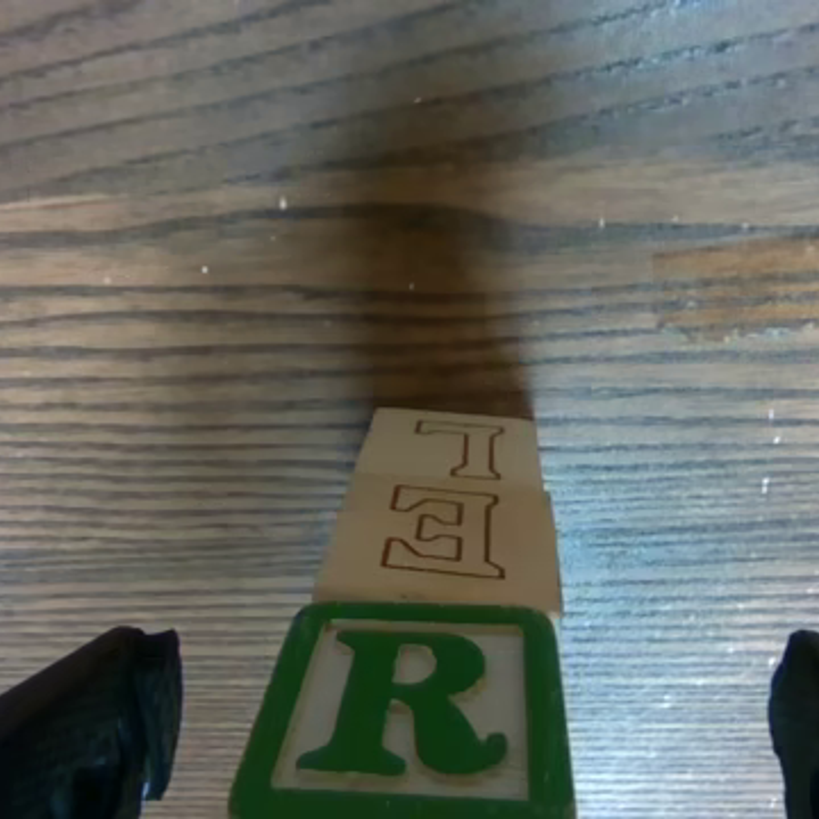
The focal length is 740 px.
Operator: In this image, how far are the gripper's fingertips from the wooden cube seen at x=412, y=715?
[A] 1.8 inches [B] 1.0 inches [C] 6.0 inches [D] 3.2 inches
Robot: B
